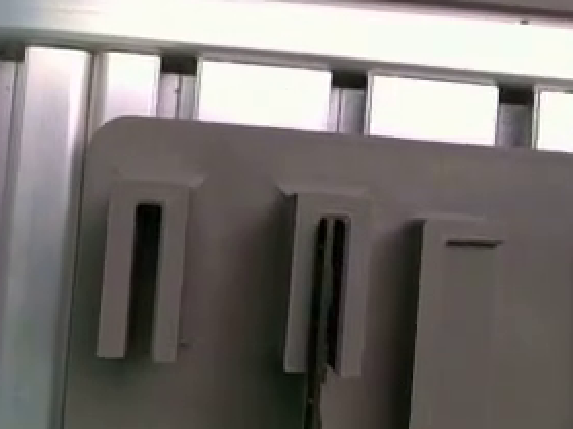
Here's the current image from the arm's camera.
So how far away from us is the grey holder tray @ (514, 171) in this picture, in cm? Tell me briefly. From the viewpoint of this photo, the grey holder tray @ (514, 171) is 18.8 cm away.
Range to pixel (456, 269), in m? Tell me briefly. From the lens, pixel (456, 269) is about 0.177 m away.
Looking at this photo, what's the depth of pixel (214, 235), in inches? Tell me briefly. The range from the camera to pixel (214, 235) is 7.1 in.
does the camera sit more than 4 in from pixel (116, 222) Yes.
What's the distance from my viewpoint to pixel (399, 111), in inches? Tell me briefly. The distance between the lens and pixel (399, 111) is 7.5 in.
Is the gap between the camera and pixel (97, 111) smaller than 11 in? Yes.
